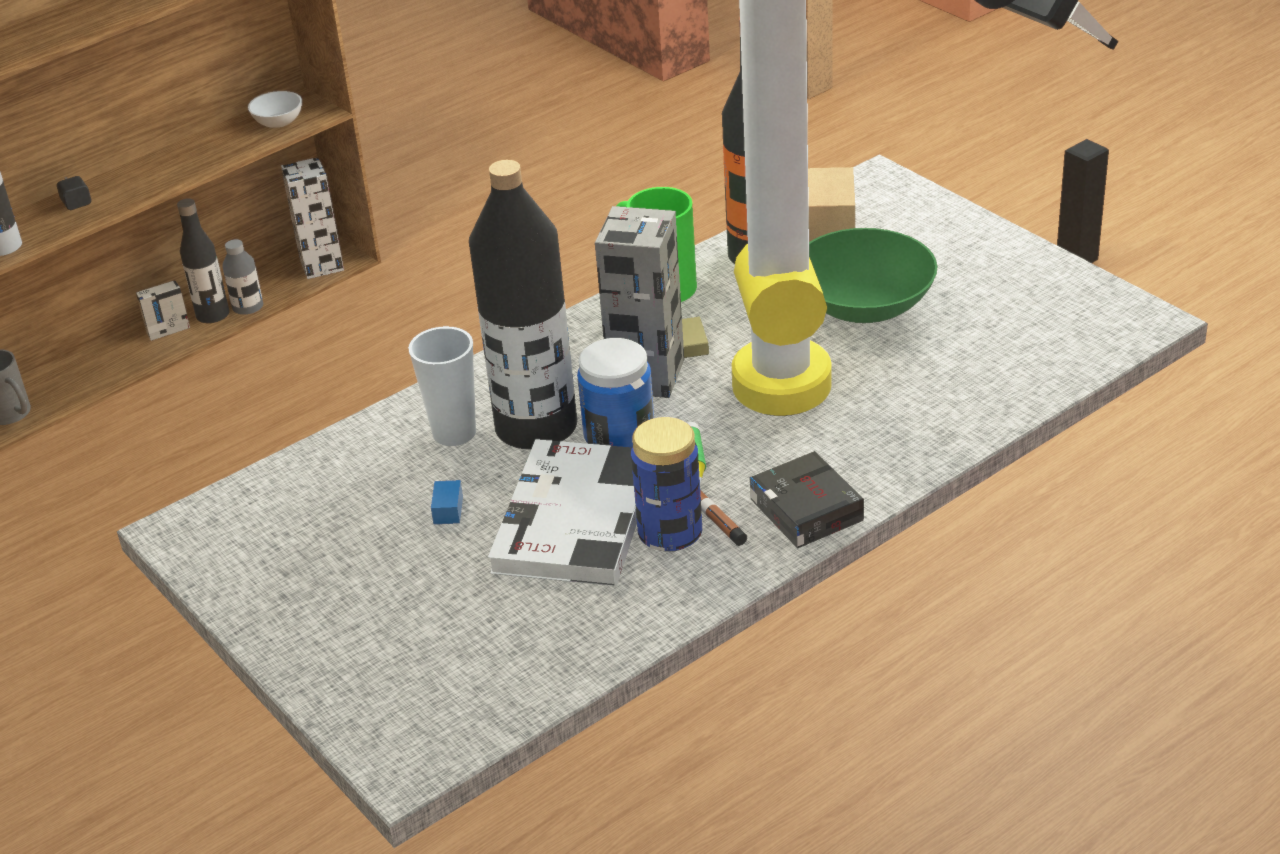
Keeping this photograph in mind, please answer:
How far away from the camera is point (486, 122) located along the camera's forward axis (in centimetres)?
394.9

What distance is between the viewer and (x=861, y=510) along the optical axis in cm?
186.6

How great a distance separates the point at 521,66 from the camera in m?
4.13

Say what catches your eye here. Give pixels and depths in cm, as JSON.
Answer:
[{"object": "bottle", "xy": [522, 314], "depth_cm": 189.4}, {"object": "book", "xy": [569, 515], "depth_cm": 187.8}]

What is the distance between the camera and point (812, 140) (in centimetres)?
380.6

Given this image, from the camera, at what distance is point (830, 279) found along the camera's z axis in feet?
7.19

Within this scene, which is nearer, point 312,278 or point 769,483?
point 769,483

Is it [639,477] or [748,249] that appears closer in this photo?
[639,477]

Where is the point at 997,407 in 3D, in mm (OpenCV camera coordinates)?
(373, -20, 2004)

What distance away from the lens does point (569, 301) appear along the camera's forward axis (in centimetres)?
341.4

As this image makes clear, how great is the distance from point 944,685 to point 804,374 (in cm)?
77.3

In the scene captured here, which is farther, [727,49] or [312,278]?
[727,49]

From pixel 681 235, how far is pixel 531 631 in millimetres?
559

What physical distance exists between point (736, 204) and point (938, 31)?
210.5 cm

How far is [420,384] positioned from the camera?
1.97m

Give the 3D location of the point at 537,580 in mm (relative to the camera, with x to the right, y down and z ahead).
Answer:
(-98, 147, 1839)

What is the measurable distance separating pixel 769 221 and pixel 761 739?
915 millimetres

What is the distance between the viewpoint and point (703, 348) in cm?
210.3
